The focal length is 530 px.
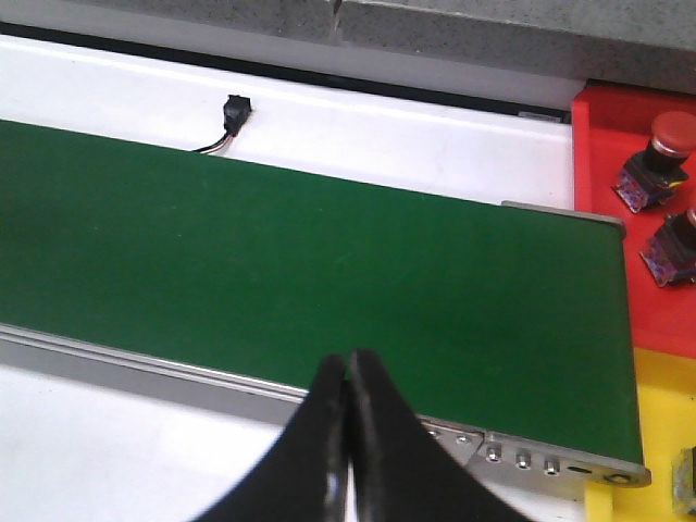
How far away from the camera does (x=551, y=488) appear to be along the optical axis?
1.014 feet

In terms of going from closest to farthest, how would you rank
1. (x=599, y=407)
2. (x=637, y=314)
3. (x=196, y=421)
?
(x=599, y=407), (x=196, y=421), (x=637, y=314)

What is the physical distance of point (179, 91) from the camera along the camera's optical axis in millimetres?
510

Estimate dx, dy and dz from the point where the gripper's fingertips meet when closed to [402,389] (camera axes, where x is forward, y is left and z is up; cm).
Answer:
(16.3, -2.6, -4.2)

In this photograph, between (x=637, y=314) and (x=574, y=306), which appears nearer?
(x=574, y=306)

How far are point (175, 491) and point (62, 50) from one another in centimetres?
45.4

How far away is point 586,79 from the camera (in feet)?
1.501

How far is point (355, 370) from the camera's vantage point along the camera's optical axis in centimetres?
10.2

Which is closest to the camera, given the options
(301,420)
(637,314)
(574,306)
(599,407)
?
(301,420)

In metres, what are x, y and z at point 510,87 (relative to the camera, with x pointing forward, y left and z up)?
(0.486, -0.144, 0.147)

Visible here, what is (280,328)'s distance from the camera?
0.300 metres

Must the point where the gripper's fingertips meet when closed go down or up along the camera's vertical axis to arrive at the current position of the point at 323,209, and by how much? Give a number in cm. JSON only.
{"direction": "up", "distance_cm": 5.8}

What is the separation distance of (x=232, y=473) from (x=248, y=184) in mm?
183

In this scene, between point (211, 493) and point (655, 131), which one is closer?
point (211, 493)

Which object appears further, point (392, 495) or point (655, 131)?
point (655, 131)

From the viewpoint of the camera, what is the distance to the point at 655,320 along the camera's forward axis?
377mm

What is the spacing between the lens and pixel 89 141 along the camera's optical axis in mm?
379

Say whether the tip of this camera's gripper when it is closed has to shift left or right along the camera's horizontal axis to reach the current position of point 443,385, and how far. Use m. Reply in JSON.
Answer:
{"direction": "right", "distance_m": 0.047}

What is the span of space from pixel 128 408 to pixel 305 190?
0.180 meters

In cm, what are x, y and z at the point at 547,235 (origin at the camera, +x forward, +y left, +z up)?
(33.7, -12.3, 0.9)

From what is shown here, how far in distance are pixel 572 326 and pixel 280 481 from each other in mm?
269

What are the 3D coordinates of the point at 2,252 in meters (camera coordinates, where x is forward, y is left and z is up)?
(0.326, 0.212, -0.002)

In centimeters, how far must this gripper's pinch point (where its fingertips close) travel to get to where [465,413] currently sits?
17.4

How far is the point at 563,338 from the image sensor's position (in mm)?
298

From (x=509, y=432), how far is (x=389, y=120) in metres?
0.313

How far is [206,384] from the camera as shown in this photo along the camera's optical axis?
0.965 ft

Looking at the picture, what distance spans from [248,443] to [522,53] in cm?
36.6
